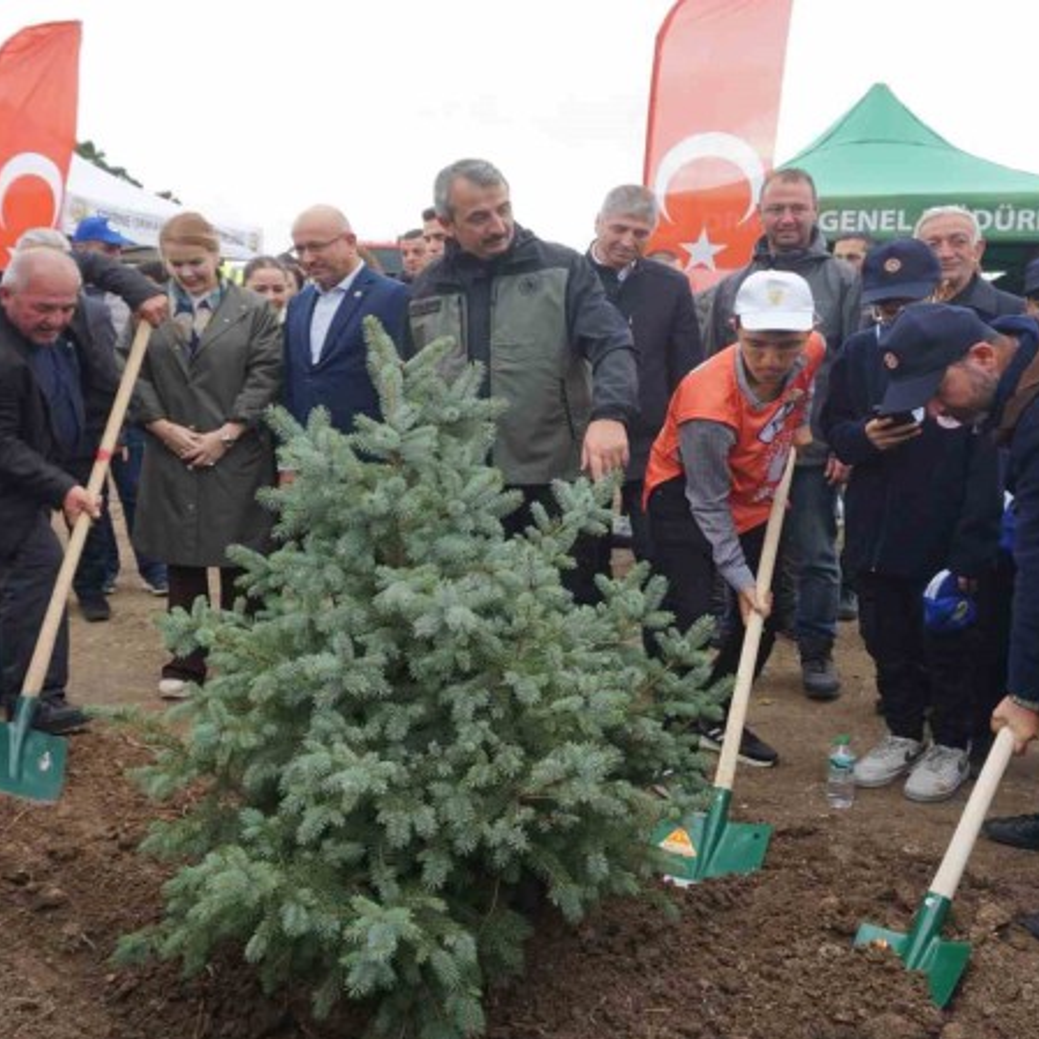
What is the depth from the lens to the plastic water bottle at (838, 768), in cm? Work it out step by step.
Opposite edges: (842, 735), (838, 809)
True size across the line of sight: about 27.3 cm
Size in pixels = sqrt((842 - 838)^2 + (809 - 735)^2) = 74 px
Focal length: about 1190 px
Depth = focal length * true size / size in pixels = 1190 * 27.3 / 74 = 439.0 cm
